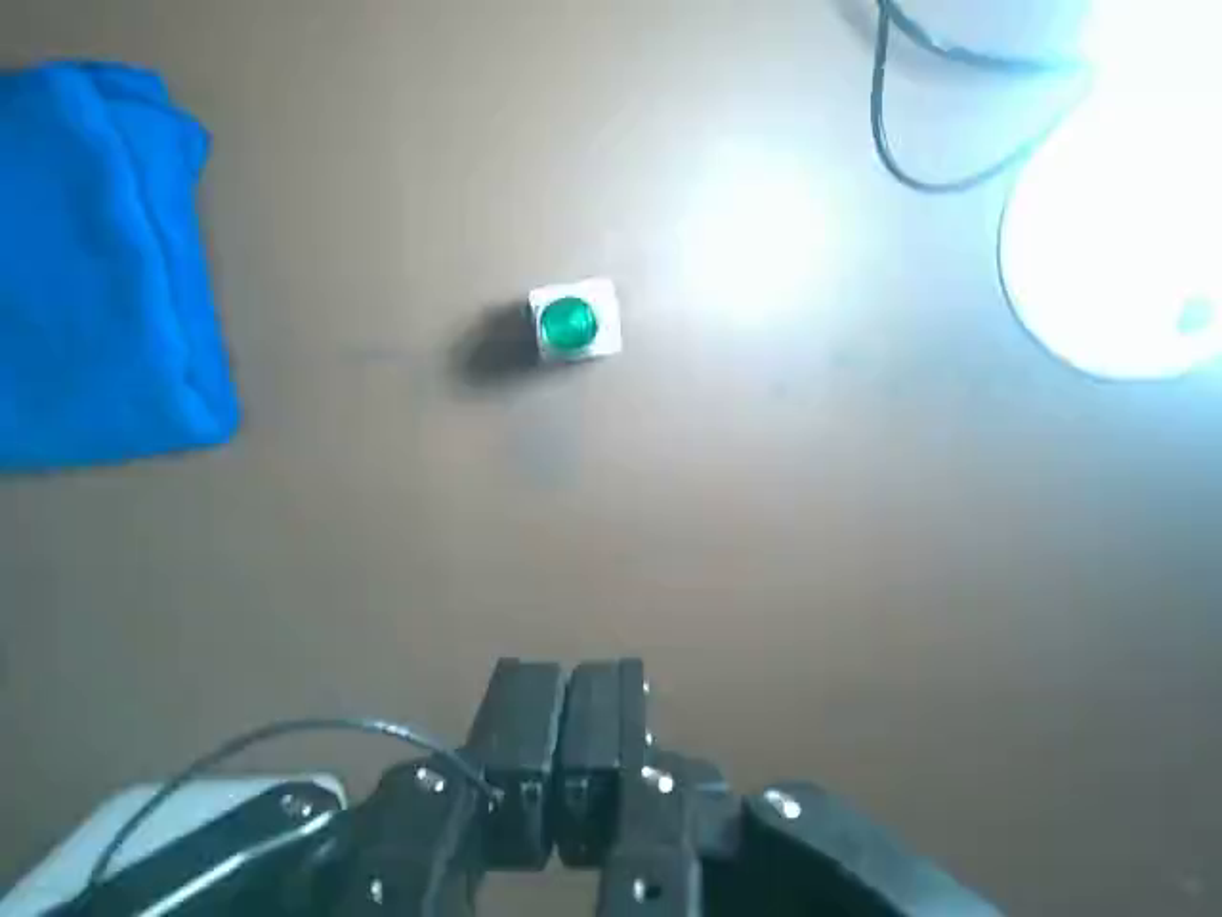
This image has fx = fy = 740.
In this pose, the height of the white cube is 79 mm.
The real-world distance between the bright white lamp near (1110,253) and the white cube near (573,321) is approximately 264 mm.
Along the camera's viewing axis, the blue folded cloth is 347 mm out.
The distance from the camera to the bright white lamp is 351 mm.
